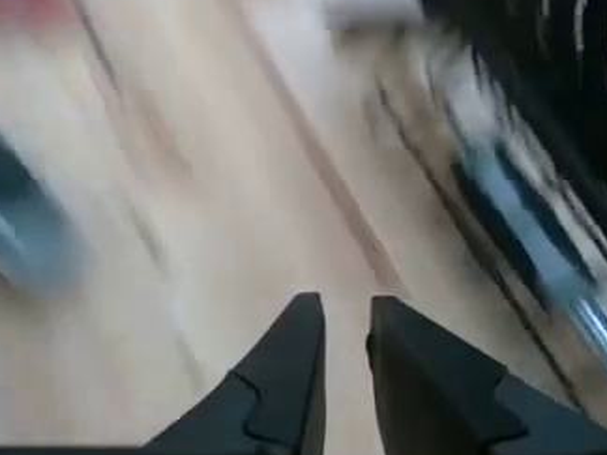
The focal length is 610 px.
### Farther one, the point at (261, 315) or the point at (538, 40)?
The point at (538, 40)

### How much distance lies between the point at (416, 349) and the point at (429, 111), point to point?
Approximately 262 millimeters

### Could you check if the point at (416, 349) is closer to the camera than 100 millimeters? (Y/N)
Y

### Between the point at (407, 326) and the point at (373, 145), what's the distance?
Approximately 211 millimeters

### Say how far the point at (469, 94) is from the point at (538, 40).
Approximately 63 millimeters

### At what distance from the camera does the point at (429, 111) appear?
Approximately 326 millimeters

